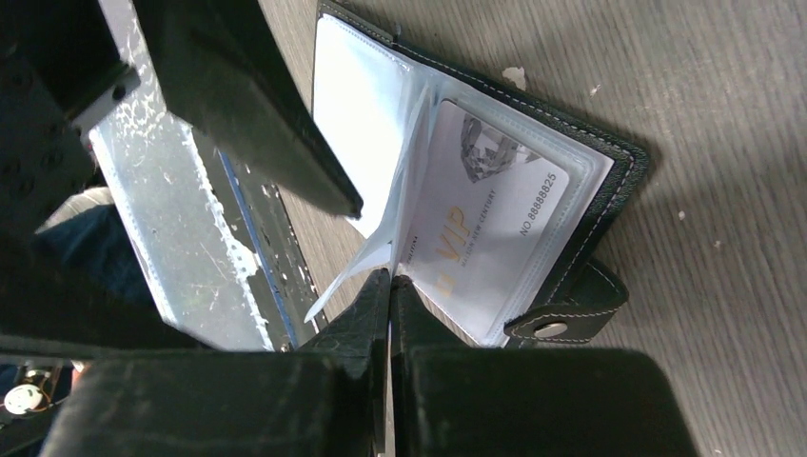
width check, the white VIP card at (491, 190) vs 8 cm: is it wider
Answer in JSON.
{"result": false}
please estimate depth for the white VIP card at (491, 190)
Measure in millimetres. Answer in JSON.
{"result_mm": 142}
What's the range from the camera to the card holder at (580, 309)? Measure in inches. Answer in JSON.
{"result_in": 4.9}
